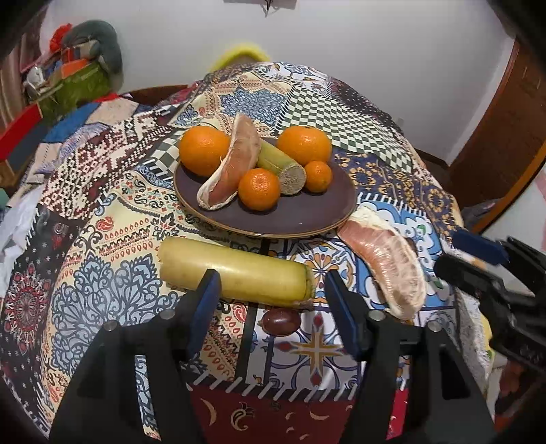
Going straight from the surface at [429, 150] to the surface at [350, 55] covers 50.6 inches.
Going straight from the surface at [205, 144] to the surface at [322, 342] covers 7.7 inches.
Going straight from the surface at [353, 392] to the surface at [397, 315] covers 2.9 inches.
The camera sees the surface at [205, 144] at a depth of 7.1 inches.
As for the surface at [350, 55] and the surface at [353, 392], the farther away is the surface at [350, 55].
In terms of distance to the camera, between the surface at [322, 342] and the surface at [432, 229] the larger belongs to the surface at [432, 229].
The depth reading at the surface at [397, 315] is 5.5 inches.
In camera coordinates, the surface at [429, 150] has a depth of 62.7 inches.
